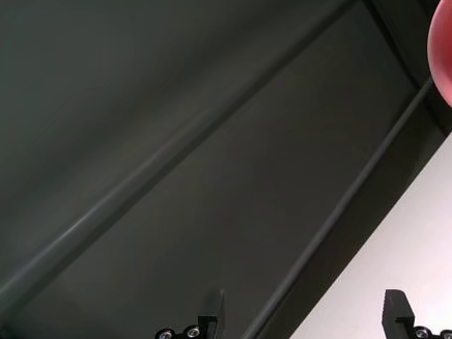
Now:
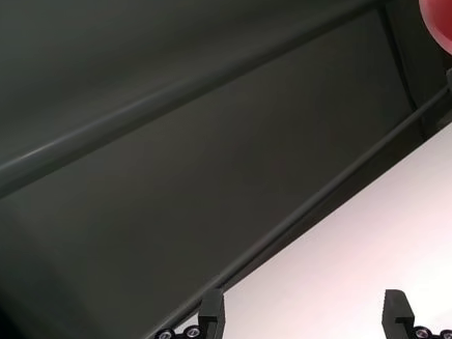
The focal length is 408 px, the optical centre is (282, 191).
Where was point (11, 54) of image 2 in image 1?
[21, 130]
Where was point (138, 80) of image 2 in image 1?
[146, 125]
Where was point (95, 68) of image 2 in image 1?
[103, 124]
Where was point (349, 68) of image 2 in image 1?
[346, 63]
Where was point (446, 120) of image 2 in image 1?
out of view
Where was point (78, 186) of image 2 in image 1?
[112, 243]
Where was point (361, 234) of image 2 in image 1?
[415, 251]
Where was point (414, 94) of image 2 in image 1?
[413, 71]
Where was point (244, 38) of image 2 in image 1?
[238, 58]
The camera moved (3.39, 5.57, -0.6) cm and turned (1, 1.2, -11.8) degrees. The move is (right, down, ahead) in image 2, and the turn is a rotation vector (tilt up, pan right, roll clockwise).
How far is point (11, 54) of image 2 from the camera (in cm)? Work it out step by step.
In image 1: (21, 130)
Lens distortion: small
Corrected for the turn = (21, 130) rotated by (-1, -1.2, 11.8) degrees = (27, 83)
Parallax in y = 83 - 54 = 29 px
Pixels from centre = 83 - 191 = -108 px
Depth = (focal length × move down - pixels from centre × move ahead) / parallax = (408 × 5.57 - (-108) × (-0.6)) / 29 = (2272.56 - 64.8) / 29 = 2207.76 / 29 = 76.1 cm
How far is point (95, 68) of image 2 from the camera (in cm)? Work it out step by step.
In image 1: (103, 124)
Lens distortion: small
Corrected for the turn = (103, 124) rotated by (-1, -1.2, 11.8) degrees = (110, 94)
Parallax in y = 94 - 68 = 26 px
Pixels from centre = 94 - 191 = -97 px
Depth = (focal length × move down - pixels from centre × move ahead) / parallax = (408 × 5.57 - (-97) × (-0.6)) / 26 = (2272.56 - 58.2) / 26 = 2214.36 / 26 = 85.2 cm
